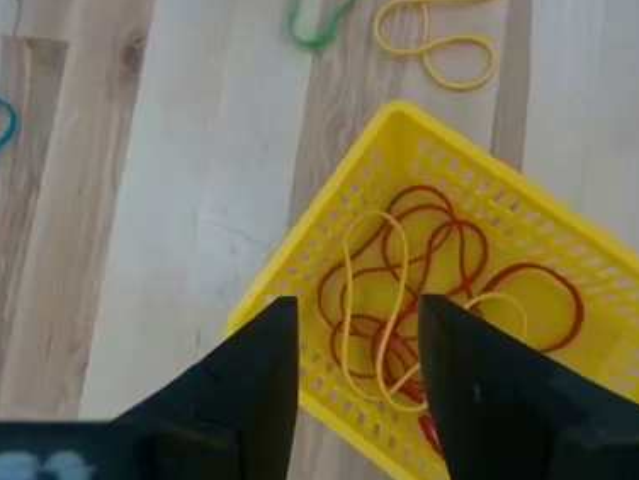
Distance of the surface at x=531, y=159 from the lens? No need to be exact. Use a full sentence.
From where the picture was taken, the surface at x=531, y=159 is about 10 in away.

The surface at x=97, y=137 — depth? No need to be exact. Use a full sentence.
The camera is separated from the surface at x=97, y=137 by 11 in.

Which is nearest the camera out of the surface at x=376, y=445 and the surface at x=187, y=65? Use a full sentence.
Comparing the surface at x=376, y=445 with the surface at x=187, y=65, the nearer to the camera is the surface at x=376, y=445.

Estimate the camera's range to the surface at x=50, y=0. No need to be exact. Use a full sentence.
Relative to the camera, the surface at x=50, y=0 sits at a depth of 11 in.

